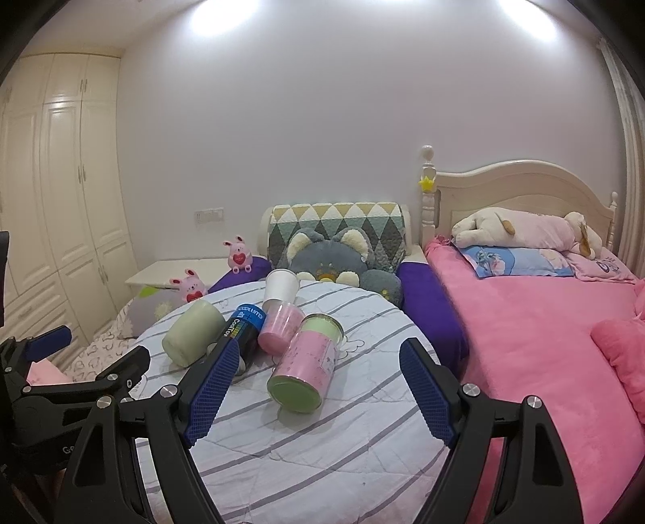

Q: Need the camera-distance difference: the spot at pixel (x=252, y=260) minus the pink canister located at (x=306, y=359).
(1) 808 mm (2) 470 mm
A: 1
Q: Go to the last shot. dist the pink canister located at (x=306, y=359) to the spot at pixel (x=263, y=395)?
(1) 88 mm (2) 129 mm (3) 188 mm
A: 1
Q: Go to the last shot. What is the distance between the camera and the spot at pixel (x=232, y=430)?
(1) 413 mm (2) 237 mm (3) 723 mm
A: 2
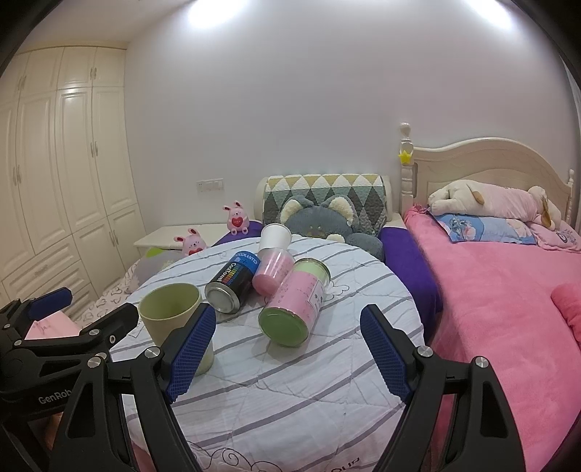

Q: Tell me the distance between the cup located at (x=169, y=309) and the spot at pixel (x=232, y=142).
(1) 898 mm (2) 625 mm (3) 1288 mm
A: 3
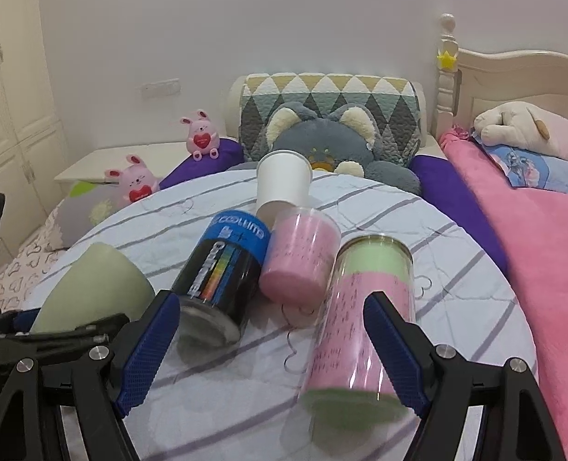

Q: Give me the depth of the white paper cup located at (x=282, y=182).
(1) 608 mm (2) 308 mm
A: 2
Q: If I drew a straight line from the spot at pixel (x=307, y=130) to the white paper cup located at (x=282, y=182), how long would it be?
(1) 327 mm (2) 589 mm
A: 2
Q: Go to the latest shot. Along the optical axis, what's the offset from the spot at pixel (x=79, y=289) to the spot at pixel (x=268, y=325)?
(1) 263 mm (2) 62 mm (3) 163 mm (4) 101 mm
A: 2
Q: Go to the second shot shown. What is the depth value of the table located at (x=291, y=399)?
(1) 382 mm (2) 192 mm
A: 2
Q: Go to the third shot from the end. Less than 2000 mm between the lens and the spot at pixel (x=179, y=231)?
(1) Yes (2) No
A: 1
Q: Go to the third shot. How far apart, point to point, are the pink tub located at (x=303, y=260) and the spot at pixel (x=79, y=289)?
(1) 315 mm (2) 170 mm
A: 2
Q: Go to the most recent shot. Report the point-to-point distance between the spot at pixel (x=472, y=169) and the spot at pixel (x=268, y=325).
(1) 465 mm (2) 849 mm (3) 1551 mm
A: 2
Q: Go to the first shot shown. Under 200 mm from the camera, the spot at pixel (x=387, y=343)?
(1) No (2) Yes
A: 1
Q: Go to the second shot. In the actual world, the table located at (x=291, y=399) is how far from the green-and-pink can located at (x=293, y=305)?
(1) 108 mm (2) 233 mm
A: 1
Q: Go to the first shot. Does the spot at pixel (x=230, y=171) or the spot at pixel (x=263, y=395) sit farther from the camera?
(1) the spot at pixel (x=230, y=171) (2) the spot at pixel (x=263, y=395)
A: 1
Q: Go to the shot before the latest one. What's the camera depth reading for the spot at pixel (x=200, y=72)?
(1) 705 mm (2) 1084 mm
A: 2
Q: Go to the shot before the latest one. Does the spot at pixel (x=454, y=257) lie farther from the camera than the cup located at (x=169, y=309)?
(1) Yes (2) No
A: 1
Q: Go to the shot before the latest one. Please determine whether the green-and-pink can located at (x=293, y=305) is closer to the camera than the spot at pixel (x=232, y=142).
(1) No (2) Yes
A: 2
